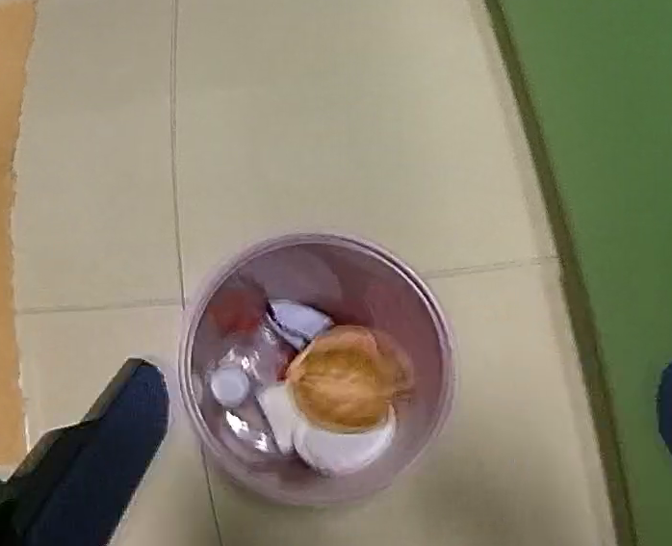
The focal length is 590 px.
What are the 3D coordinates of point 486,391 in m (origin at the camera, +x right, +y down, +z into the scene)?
(0.170, 0.139, 0.658)

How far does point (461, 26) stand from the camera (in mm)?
798

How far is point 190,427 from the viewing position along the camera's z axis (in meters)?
0.595

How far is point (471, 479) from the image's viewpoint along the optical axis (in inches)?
24.64

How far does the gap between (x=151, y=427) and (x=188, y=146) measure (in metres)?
0.613

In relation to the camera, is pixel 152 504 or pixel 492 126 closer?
pixel 152 504

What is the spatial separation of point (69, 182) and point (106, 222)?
71 mm

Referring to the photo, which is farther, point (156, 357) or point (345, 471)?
point (156, 357)

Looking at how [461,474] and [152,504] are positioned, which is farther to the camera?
[461,474]

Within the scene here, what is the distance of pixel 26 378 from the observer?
577mm

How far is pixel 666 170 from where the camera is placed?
495 mm

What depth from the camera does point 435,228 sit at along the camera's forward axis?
0.703 metres

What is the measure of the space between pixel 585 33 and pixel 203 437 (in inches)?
22.27

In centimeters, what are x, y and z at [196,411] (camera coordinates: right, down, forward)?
(-10.4, 10.3, 42.4)

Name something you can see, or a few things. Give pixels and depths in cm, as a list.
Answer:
- orange-brown wrapper [347, 377]: 54.7 cm

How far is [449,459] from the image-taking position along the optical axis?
2.064ft

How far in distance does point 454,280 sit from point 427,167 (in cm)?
14.8

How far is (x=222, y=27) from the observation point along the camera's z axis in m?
0.732
